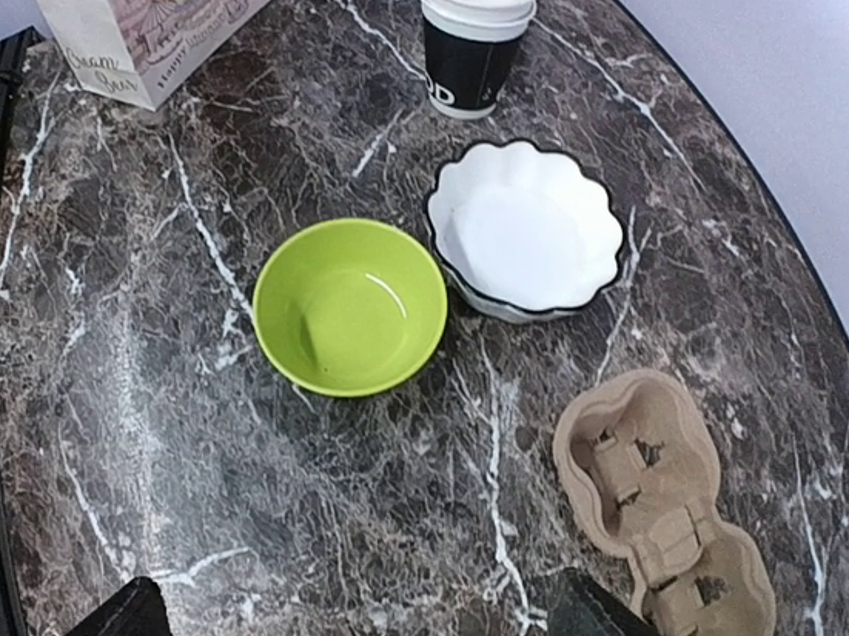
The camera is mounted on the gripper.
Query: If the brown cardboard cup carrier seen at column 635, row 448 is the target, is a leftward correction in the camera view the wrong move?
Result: yes
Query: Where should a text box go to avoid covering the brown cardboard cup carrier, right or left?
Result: left
